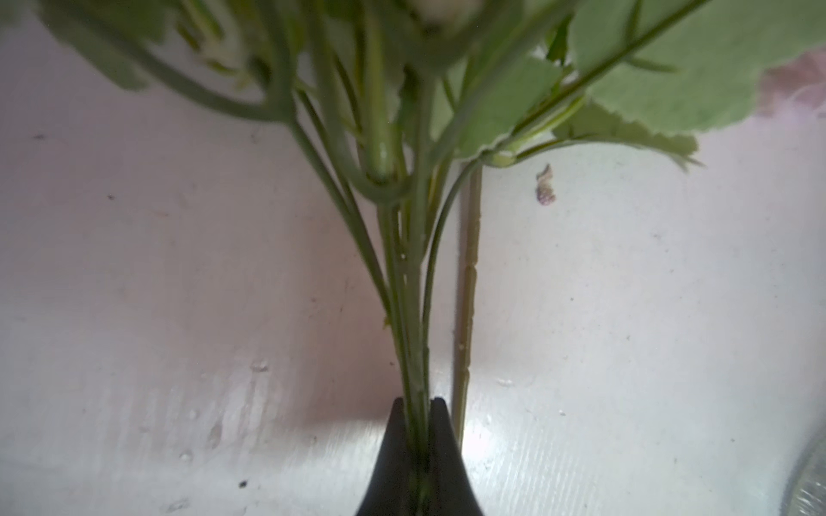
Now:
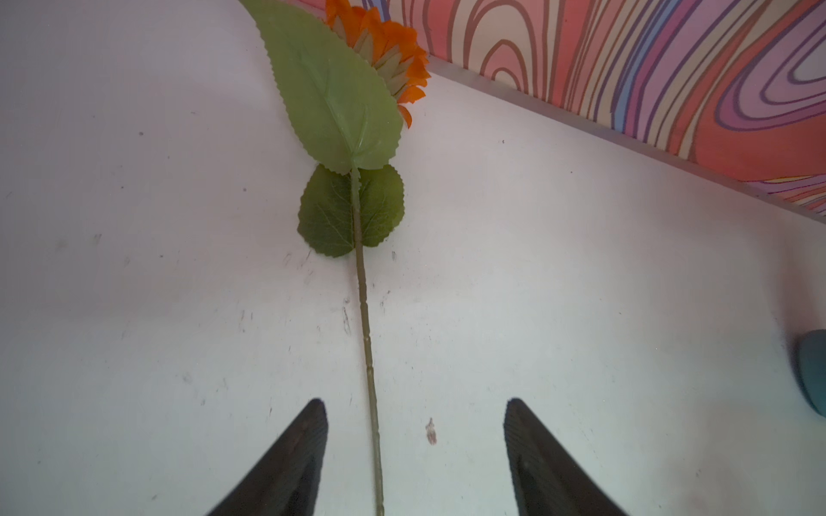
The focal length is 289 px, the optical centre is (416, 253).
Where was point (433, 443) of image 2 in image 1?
[544, 204]
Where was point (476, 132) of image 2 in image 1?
out of view
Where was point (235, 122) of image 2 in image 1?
out of view
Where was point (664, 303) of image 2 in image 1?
out of view
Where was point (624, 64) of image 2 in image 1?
out of view
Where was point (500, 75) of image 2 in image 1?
out of view
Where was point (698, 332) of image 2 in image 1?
out of view
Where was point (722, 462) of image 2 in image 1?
out of view
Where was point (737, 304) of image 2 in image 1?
out of view
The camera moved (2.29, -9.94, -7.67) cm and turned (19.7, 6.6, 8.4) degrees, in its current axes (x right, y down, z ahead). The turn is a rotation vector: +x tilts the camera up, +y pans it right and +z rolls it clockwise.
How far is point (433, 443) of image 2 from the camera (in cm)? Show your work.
Match in image 1: (544, 204)
Lens distortion: small, but non-square pixels can throw off triangulation
Estimated depth ≈ 18.6 cm
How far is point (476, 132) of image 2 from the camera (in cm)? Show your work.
Match in image 1: out of view, so can't triangulate
Estimated depth ≈ 26.0 cm
